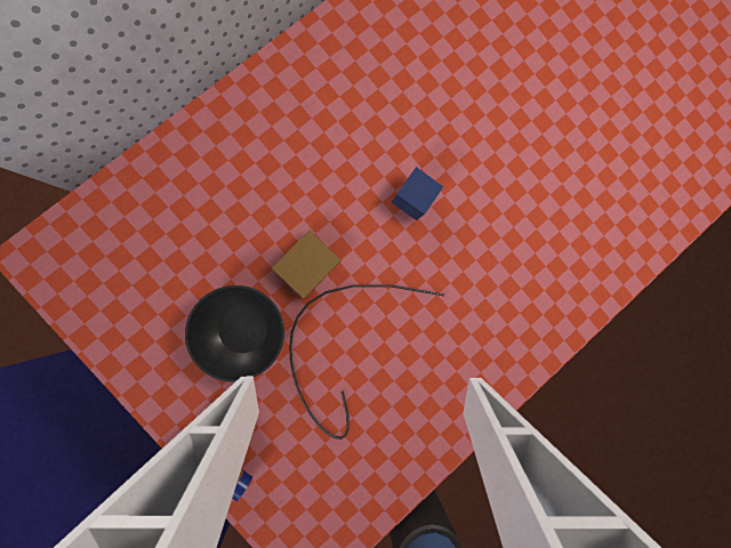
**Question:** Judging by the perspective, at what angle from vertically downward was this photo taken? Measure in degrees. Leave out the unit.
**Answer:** 6

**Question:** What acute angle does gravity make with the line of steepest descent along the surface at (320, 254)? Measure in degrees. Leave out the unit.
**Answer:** 90

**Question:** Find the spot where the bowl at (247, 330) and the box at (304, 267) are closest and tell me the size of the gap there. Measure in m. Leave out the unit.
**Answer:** 0.03

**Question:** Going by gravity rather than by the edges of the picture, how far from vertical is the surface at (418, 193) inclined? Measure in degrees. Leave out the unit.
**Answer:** 90

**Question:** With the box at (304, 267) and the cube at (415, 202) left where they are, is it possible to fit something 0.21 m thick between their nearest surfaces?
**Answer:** no

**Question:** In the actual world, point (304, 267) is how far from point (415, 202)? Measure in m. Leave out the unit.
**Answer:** 0.16

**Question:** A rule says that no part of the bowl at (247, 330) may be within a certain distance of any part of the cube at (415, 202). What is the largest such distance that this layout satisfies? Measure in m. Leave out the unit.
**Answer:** 0.20

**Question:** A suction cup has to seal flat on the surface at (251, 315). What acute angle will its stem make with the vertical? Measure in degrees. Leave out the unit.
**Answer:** 1

